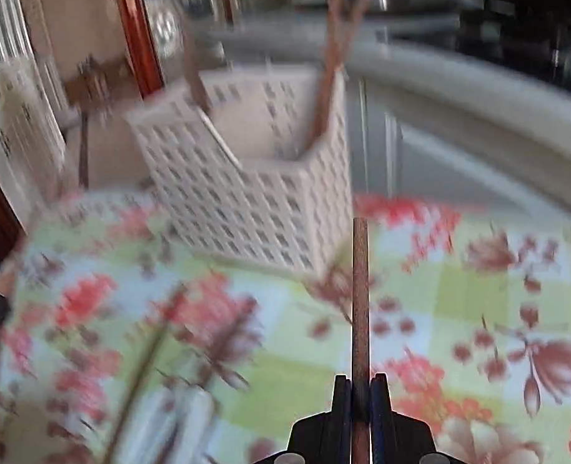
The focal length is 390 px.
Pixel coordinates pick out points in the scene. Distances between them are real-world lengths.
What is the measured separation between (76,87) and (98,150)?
268.1 centimetres

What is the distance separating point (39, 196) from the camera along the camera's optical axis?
1935mm

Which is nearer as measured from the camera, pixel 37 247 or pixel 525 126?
pixel 525 126

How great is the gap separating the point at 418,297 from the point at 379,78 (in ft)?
1.354

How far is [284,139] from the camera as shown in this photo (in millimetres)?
317

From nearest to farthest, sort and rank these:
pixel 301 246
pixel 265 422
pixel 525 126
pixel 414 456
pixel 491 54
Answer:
pixel 414 456, pixel 265 422, pixel 301 246, pixel 525 126, pixel 491 54

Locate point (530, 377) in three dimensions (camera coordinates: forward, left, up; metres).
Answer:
(0.200, -0.157, -0.091)

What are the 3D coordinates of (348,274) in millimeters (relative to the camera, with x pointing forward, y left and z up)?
(304, -51, -34)

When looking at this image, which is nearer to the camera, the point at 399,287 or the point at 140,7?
the point at 399,287

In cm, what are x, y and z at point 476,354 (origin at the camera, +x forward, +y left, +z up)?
(22.4, -12.6, -7.9)

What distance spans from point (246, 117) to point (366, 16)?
68.3 centimetres

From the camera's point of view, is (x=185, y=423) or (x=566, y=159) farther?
(x=566, y=159)

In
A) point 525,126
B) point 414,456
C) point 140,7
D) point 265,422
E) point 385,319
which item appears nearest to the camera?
point 414,456

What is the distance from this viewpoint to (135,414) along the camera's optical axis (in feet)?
0.790

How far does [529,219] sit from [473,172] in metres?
0.179

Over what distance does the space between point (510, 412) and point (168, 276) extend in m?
0.303

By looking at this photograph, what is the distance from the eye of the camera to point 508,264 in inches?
10.95

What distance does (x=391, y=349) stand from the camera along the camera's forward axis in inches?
9.54

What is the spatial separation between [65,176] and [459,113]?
120.91 inches

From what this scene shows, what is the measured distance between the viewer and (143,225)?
1.407 feet

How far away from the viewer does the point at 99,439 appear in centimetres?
22.9

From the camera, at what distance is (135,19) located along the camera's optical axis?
3.599 feet

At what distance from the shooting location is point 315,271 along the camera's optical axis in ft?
0.959
